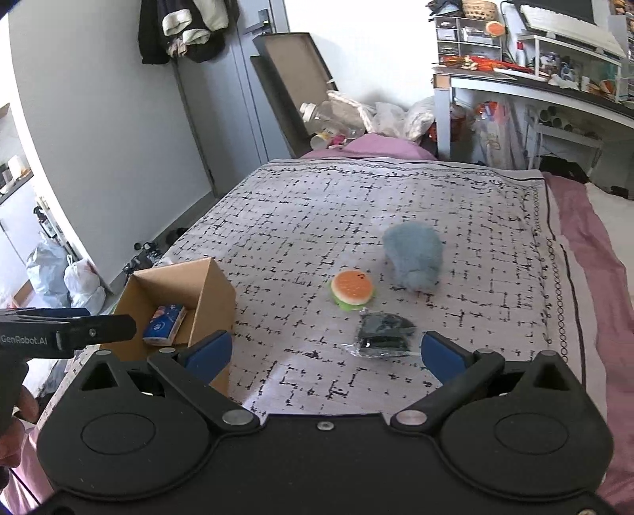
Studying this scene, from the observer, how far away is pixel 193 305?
16.68 inches

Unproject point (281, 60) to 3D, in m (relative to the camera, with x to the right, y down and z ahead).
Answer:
(-0.150, -0.687, 0.835)

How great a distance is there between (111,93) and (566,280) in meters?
1.772

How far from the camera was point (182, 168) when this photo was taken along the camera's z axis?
5.109 feet

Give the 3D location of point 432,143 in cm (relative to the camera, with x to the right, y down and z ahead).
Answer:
(34.5, -38.1, 86.3)

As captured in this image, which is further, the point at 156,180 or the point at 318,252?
the point at 156,180

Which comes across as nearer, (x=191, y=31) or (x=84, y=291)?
(x=191, y=31)

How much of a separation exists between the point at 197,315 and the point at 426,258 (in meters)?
0.276

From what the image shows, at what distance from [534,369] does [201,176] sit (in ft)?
6.306

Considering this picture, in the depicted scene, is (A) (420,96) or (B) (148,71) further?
(B) (148,71)

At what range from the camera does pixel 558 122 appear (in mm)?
680

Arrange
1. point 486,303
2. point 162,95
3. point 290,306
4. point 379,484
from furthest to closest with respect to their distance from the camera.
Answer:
point 162,95 → point 290,306 → point 486,303 → point 379,484

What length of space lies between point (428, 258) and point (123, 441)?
0.350m

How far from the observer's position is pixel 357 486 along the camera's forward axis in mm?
38

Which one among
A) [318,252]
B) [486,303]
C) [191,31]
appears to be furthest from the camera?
[191,31]

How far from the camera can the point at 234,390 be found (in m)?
0.326

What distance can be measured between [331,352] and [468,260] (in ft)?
0.791

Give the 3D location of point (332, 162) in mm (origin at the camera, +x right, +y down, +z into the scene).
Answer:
(18, -254, 734)

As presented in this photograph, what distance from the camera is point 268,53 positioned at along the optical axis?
77.9cm

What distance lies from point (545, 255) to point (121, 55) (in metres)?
1.804

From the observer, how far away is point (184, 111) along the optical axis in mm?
1453

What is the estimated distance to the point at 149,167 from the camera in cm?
134.1

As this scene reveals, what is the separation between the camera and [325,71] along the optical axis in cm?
106.0
